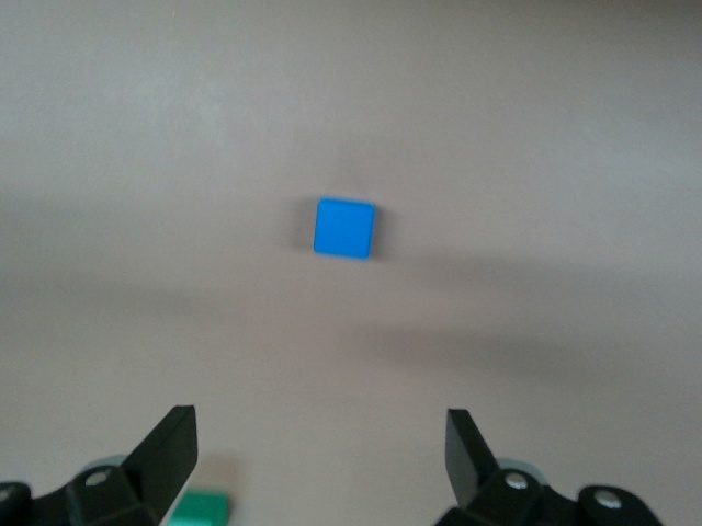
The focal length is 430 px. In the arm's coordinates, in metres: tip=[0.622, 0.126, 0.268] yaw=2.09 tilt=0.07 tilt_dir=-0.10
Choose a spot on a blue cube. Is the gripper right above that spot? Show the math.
Blue cube: pixel (344, 228)
Going straight down, the gripper lands at: (351, 277)
Gap right in the picture ≈ -0.004 m
Gap up in the picture ≈ 0.054 m
Picture right, in the arm's axes = (cos(yaw), sin(yaw)) = (cos(2.09), sin(2.09)) = (-0.496, 0.868)
Picture up, in the arm's axes = (-sin(yaw), cos(yaw)) = (-0.868, -0.496)
Move = gap right × picture right + gap up × picture up = -0.004 × (-0.496, 0.868) + 0.054 × (-0.868, -0.496) = (-0.045, -0.030) m
Goal = tip + move = (0.622, 0.126) + (-0.045, -0.030) = (0.577, 0.096) m
Distance to move = √((-0.045)² + (-0.030)²) = 0.054 m
Lined up (within 0.02 m)? 0.054 ≥ 0.02, so no
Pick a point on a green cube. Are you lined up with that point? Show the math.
Green cube: pixel (202, 510)
Going straight down, the gripper lands at: (351, 277)
Gap right in the picture ≈ -0.170 m
Gap up in the picture ≈ -0.265 m
Picture right, in the arm's axes = (cos(yaw), sin(yaw)) = (cos(2.09), sin(2.09)) = (-0.496, 0.868)
Picture up, in the arm's axes = (-sin(yaw), cos(yaw)) = (-0.868, -0.496)
Move = gap right × picture right + gap up × picture up = -0.170 × (-0.496, 0.868) + (-0.265) × (-0.868, -0.496) = (0.314, -0.016) m
Goal = tip + move = (0.622, 0.126) + (0.314, -0.016) = (0.936, 0.110) m
Distance to move = √(0.314² + (-0.016)²) = 0.314 m
Lined up (within 0.02 m)? 0.314 ≥ 0.02, so no
